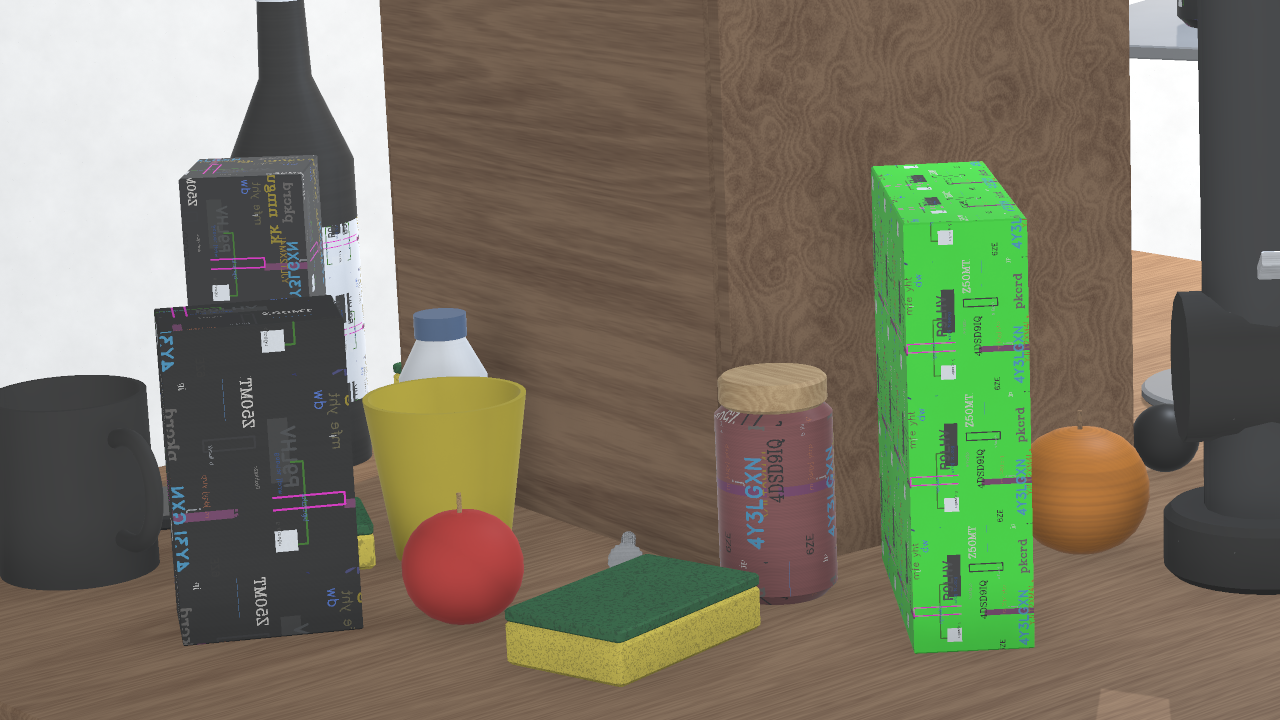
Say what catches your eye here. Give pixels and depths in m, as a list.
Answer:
- cup [445, 447]: 1.807 m
- box [954, 405]: 1.623 m

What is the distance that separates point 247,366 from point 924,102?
39.5 cm

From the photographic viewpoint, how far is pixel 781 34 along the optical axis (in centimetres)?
174.5

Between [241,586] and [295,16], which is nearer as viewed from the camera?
[241,586]

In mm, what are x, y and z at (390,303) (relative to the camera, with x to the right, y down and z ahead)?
(-345, -78, 4659)

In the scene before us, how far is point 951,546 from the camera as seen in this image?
5.375 feet

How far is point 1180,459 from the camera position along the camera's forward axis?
194.7 centimetres

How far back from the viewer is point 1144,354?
2261 millimetres

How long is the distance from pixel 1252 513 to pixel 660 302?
32.9 cm

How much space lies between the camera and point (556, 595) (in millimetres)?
1675

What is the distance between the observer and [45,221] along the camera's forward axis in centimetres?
468.7

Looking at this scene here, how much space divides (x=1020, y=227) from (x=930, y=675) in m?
0.219

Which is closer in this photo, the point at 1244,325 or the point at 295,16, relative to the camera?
the point at 1244,325

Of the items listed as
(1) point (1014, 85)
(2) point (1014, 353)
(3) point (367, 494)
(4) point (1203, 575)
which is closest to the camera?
(2) point (1014, 353)

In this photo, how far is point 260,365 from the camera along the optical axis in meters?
1.691

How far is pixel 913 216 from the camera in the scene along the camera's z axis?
63.78 inches

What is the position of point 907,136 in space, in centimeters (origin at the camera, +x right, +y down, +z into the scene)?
(14.3, -12.0, 180.5)

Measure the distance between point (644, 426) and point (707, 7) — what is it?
9.55 inches
